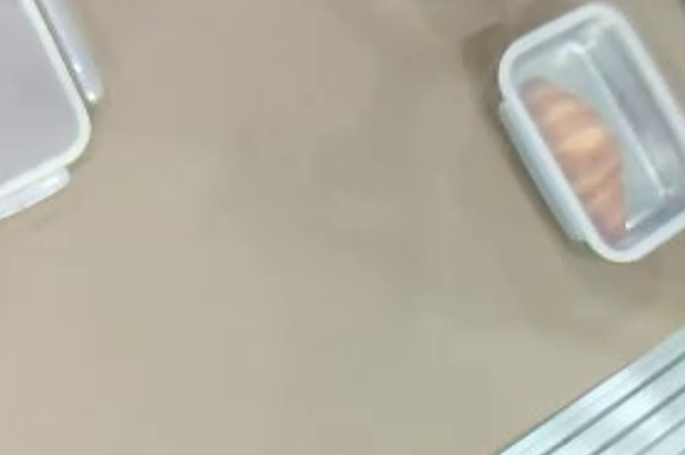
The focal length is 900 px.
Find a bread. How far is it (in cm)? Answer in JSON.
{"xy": [584, 147], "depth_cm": 67.5}
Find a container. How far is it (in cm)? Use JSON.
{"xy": [589, 53], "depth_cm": 71.1}
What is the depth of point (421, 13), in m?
0.695
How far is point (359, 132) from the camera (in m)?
0.683
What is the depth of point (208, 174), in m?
0.659
